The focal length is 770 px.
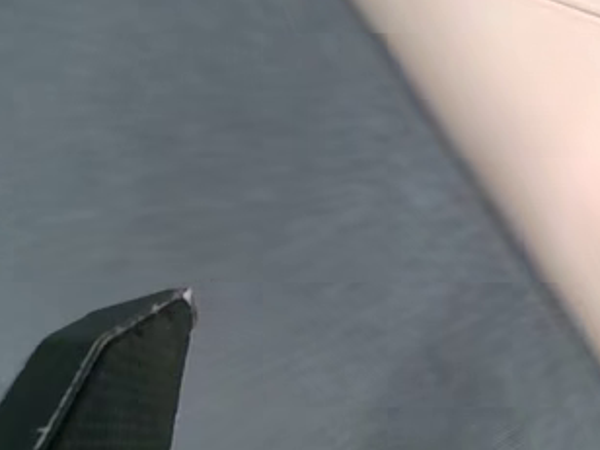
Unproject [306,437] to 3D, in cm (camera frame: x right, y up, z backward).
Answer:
(0.1, -3.9, -14.0)

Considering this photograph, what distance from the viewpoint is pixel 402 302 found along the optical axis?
5.98 inches

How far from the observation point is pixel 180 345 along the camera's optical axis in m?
0.10

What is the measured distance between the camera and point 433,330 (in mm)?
148

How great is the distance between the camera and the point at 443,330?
148 mm

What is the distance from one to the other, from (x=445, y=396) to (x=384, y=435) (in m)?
0.01

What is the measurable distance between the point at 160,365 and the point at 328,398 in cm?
5.8

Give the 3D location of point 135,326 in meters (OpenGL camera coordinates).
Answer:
(-0.017, -0.011, -0.082)

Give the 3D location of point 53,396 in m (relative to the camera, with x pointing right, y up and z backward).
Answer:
(-0.021, -0.015, -0.069)

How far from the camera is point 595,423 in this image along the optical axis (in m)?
0.13

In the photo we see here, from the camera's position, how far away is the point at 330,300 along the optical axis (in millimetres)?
153

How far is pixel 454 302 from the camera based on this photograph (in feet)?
0.49

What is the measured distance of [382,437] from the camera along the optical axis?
0.455ft

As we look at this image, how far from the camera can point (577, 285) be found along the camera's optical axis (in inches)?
5.65
